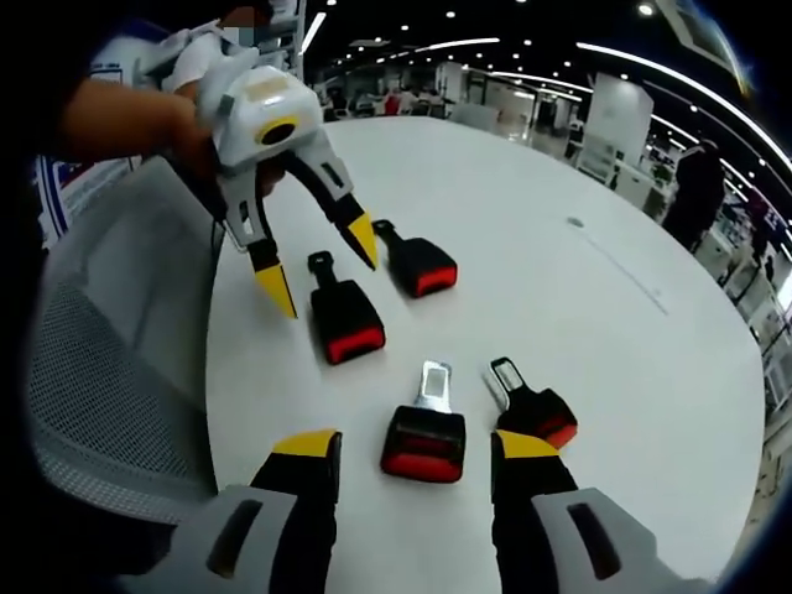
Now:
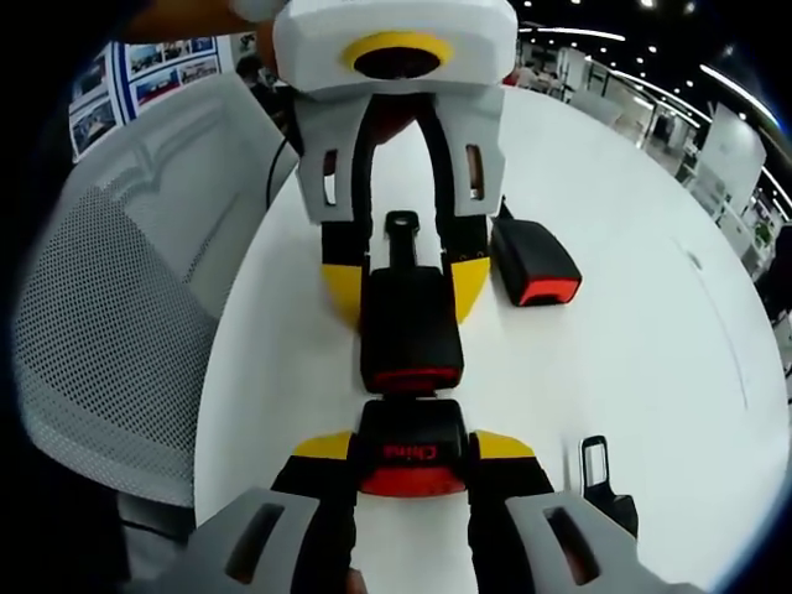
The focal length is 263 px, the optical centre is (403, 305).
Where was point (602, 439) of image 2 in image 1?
[507, 360]
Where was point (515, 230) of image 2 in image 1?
[404, 247]
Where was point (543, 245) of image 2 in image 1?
[425, 251]
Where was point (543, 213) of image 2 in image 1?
[426, 227]
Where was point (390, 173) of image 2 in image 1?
[302, 228]
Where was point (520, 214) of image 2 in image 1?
[406, 235]
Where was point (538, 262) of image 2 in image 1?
[423, 264]
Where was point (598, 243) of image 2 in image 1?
[475, 236]
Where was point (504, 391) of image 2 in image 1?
[424, 351]
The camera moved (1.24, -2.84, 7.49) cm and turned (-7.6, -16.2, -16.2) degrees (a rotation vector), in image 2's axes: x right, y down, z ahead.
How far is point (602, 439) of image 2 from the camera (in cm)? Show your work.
In image 1: (507, 360)
Lens distortion: too large to triangulate
Depth by eye ~ 10.5 cm
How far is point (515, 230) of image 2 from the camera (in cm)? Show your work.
In image 1: (404, 247)
Lens distortion: too large to triangulate
Depth by eye ~ 18.3 cm
